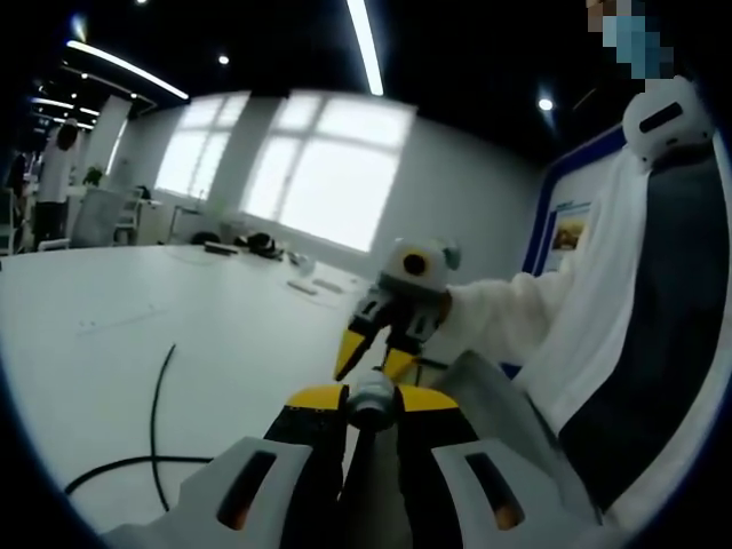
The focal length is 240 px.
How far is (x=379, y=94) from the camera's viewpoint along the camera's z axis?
2.00 meters

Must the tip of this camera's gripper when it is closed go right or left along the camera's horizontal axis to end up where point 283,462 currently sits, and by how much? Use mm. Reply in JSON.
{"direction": "left", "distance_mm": 26}

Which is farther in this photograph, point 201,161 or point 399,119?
point 201,161

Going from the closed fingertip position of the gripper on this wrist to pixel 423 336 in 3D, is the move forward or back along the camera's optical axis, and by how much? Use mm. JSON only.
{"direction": "forward", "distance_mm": 110}

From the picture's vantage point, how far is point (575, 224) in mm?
1357

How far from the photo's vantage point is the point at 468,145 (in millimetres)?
2162

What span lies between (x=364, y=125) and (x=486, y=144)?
1355mm

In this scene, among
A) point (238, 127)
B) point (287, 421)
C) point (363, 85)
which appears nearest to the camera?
point (287, 421)

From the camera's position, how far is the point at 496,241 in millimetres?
2241

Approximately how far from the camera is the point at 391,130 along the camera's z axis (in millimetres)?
2260

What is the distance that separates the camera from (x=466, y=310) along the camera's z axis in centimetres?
33.2

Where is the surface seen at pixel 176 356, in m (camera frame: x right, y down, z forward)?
(-0.386, 0.161, 0.352)

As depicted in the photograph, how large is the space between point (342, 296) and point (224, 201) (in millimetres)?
2370

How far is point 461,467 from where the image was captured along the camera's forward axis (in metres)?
0.04

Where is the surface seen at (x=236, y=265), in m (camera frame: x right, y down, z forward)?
(-0.674, -0.051, 1.093)

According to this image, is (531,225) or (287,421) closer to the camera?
(287,421)

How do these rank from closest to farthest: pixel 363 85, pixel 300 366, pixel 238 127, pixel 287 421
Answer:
pixel 287 421 → pixel 300 366 → pixel 363 85 → pixel 238 127

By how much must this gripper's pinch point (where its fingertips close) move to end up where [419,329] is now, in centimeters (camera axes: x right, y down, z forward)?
(4.6, -0.4, 12.2)

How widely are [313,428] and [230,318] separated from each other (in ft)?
2.15

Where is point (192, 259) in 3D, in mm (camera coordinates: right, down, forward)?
(-840, -80, 928)

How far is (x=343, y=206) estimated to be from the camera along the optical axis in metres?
2.43

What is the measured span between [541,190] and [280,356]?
2684 mm

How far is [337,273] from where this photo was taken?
5.910ft

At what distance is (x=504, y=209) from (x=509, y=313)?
2.34m

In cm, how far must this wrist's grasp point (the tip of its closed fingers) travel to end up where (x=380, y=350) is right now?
67.2

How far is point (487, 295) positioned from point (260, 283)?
0.93m
